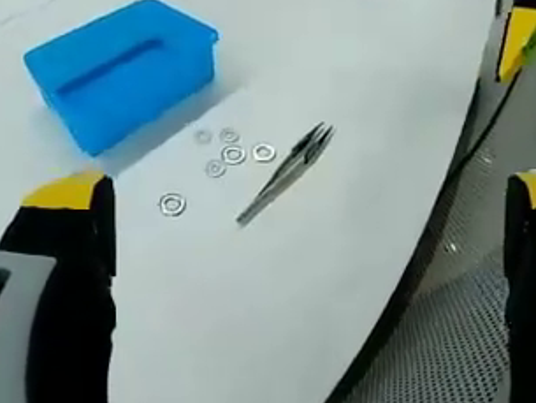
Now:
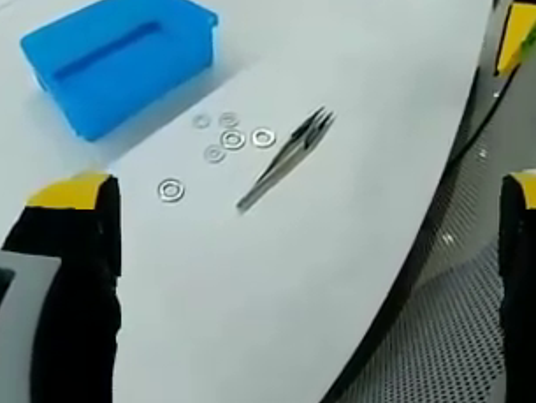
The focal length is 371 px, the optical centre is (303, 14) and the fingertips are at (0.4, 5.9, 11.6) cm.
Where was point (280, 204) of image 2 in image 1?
[280, 218]
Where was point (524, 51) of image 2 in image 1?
[525, 56]
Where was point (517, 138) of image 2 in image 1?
[518, 146]
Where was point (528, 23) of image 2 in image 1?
[528, 28]
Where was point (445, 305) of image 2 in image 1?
[447, 312]
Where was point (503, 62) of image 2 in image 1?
[504, 68]
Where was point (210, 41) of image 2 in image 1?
[210, 57]
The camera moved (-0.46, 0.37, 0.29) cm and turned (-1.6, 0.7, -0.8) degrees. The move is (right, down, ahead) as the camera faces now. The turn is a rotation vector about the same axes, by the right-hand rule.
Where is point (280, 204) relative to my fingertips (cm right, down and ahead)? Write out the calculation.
In image 1: (280, 218)
Lens distortion: too large to triangulate
Estimated depth ≈ 23.2 cm
Right of the camera ≈ -1.6 cm
Down from the camera ≈ 13.2 cm
Offset = (right, down, depth) − fingertips = (-1.6, 13.2, 23.2) − (0.4, 5.9, 11.6) = (-2.0, 7.3, 11.6) cm
If I closed now, would that point be between the fingertips? no
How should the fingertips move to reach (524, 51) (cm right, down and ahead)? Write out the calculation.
In image 1: (525, 56)
Lens distortion: too large to triangulate
Estimated depth ≈ 21.9 cm
Right of the camera ≈ 15.0 cm
Down from the camera ≈ 2.6 cm
Offset = (right, down, depth) − fingertips = (15.0, 2.6, 21.9) − (0.4, 5.9, 11.6) = (14.6, -3.3, 10.3) cm
If I closed now, would that point be between the fingertips? no
